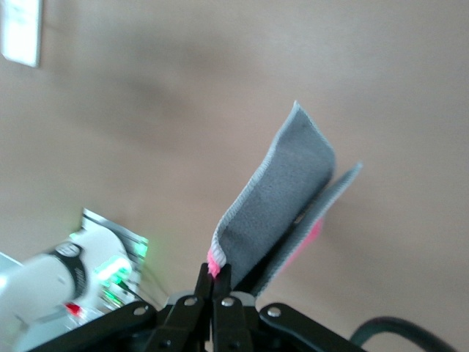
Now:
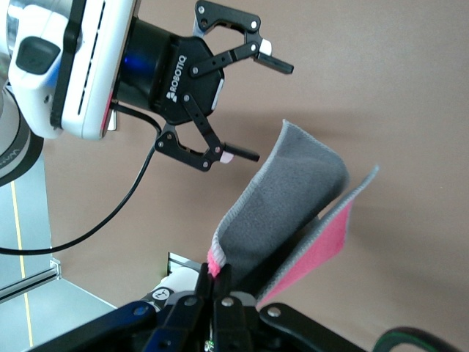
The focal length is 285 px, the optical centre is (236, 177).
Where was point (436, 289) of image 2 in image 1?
[323, 265]
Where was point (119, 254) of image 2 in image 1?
[26, 205]
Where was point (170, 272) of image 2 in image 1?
[82, 229]
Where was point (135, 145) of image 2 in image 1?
[58, 89]
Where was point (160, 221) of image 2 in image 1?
[79, 175]
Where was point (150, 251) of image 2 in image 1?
[63, 205]
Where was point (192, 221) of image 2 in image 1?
[113, 180]
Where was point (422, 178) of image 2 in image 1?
hidden
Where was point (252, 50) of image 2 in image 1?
moved
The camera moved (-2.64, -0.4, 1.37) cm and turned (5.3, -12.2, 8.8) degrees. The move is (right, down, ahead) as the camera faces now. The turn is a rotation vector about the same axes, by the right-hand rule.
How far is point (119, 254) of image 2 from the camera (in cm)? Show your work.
Same point in image 1: (26, 205)
Lens distortion: small
Corrected for the turn = (26, 205) rotated by (-5.3, 12.2, -8.8) degrees = (113, 251)
Shift in x = 113 - 119 = -6 px, too small to triangulate
Depth: about 87.4 cm
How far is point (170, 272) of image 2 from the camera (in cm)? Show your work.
Same point in image 1: (82, 229)
Lens distortion: small
Corrected for the turn = (82, 229) rotated by (-5.3, 12.2, -8.8) degrees = (161, 269)
Shift in x = 161 - 170 = -9 px, too small to triangulate
Depth: about 77.5 cm
